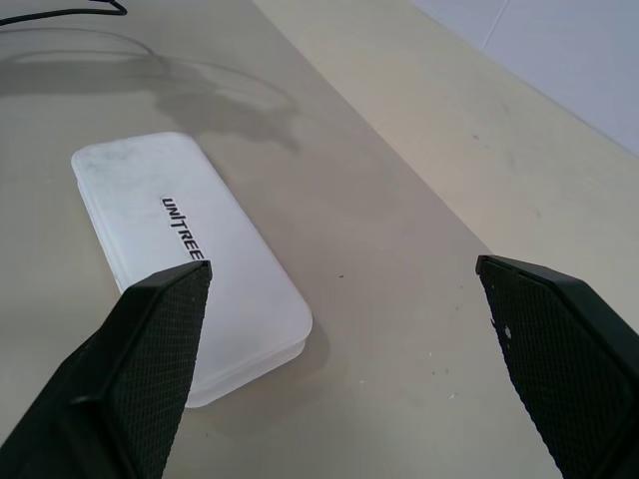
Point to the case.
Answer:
(190, 255)

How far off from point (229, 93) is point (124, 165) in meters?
0.168

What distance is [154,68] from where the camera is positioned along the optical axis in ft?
1.309

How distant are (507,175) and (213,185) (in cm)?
32.3

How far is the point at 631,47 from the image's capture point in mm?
470

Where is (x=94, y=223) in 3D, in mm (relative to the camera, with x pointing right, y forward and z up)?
(-137, 244, 10)

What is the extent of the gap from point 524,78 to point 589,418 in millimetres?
646

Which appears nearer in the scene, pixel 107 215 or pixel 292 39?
pixel 107 215

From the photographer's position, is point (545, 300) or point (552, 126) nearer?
point (545, 300)

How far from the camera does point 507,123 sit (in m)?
0.507

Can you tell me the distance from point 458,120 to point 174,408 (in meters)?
0.490

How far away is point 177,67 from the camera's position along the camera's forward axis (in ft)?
1.344

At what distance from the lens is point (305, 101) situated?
42.7 centimetres

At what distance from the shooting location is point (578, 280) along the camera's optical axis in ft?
0.241

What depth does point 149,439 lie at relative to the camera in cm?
6.5

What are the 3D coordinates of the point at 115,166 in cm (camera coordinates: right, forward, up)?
(-13.7, 27.0, 5.0)

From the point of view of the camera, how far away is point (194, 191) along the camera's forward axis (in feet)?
0.886

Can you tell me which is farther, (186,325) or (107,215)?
(107,215)
